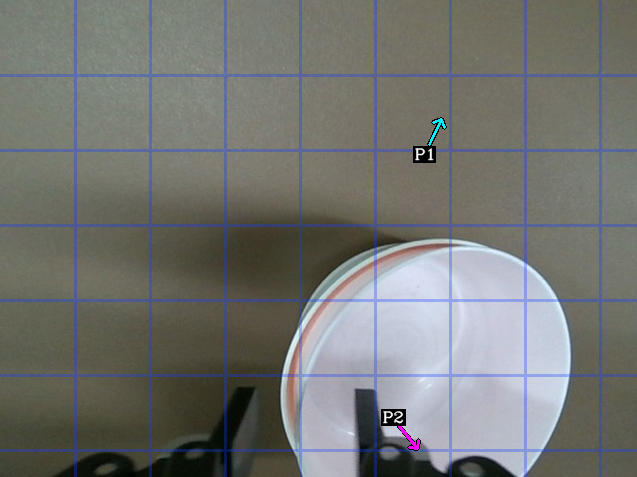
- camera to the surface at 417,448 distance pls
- 0.142 m
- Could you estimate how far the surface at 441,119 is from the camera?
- 0.218 m
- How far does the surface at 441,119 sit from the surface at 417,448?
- 0.144 m
